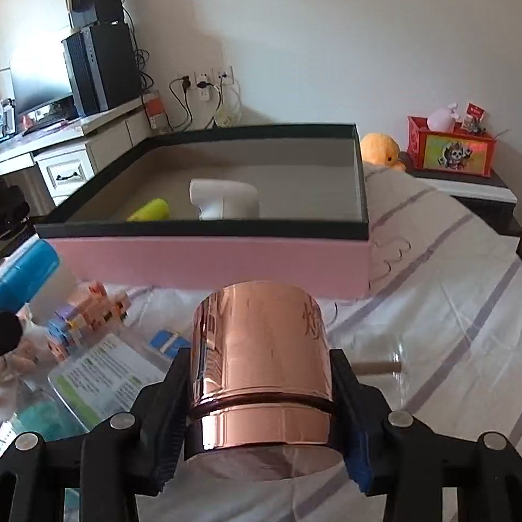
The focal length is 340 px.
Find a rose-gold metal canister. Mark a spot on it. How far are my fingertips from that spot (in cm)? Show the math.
Where the fingertips would meet: at (261, 366), depth ≈ 12.9 cm
Rose-gold metal canister: at (265, 364), depth ≈ 8.6 cm
Ahead = object depth − fingertip depth = 8.6 − 12.9 = -4.3 cm
Right of the fingertips ≈ 0.1 cm
Down from the fingertips ≈ -1.3 cm
Total distance = √(ahead² + right² + down²) = √((-4.3)² + 0.1² + (-1.3)²) = 4.5 cm
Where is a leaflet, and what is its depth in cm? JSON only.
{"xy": [102, 380], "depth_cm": 15.2}
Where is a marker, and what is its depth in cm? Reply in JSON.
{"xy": [20, 277], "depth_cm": 12.1}
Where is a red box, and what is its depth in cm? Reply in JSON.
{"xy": [450, 146], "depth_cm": 100.9}
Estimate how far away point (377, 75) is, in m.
1.094
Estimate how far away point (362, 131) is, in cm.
125.9
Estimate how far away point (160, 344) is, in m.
0.190
